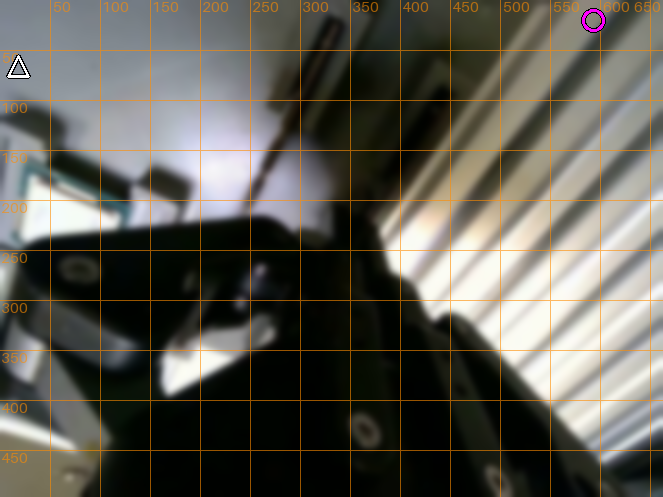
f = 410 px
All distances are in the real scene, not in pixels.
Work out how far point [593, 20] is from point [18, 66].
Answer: 188mm
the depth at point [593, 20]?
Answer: 131mm
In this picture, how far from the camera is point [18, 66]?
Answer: 134mm
